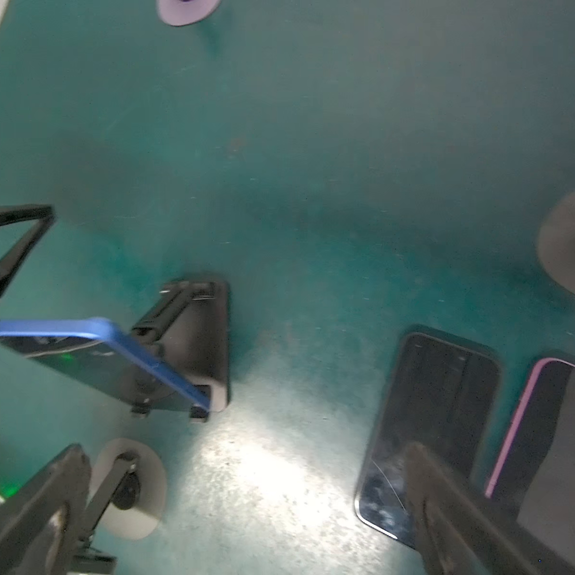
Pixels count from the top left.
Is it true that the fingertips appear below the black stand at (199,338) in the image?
Yes
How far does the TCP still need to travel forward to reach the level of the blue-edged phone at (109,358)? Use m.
0.073 m
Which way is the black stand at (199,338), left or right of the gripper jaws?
Left
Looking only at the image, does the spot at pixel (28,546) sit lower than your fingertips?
Yes
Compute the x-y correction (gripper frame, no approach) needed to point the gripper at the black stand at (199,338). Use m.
Left 0.040 m and down 0.101 m
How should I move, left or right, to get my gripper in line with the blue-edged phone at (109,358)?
Left
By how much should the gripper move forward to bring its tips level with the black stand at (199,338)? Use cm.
19.4 cm
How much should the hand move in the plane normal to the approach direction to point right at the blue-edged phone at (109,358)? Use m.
Left 0.069 m and down 0.024 m
